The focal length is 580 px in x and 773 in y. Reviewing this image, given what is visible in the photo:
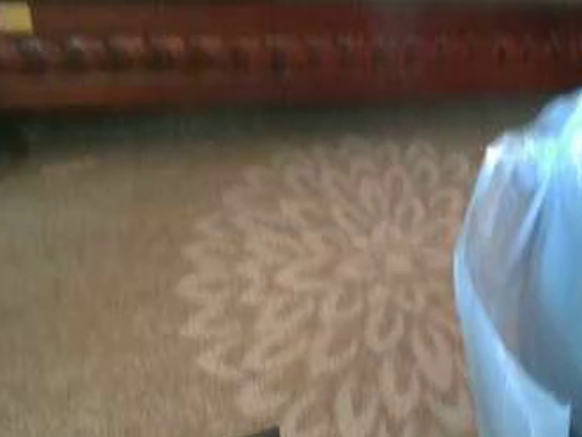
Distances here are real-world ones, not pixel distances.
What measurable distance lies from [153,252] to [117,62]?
0.497 ft

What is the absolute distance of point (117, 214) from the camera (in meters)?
0.663

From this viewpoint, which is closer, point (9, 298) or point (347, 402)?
point (347, 402)

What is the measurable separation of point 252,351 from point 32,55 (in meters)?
0.316

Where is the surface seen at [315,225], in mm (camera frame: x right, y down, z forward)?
(30, 6, 647)

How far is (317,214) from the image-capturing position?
0.657 m

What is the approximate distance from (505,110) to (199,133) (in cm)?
45.6

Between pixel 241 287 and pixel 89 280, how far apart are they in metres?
0.143

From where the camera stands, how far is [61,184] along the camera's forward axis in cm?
70.2

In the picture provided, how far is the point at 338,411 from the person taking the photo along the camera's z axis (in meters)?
0.476

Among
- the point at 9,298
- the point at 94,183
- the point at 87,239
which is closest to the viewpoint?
the point at 9,298

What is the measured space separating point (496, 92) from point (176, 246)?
0.416m

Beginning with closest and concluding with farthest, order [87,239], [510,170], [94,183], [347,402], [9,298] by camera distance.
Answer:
[510,170]
[347,402]
[9,298]
[87,239]
[94,183]

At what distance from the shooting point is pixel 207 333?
1.758 ft

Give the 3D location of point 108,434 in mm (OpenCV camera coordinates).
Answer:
(-137, 125, 464)

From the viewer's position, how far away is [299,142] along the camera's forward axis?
76.5cm

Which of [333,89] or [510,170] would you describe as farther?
[333,89]

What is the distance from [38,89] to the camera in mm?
633

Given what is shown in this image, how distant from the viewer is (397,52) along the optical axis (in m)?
0.674

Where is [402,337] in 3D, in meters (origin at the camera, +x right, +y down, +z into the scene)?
(0.106, 0.084, 0.532)

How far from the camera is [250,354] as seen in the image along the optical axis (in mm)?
517

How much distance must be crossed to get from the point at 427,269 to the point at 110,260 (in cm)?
32.1

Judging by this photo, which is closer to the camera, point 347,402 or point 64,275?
point 347,402
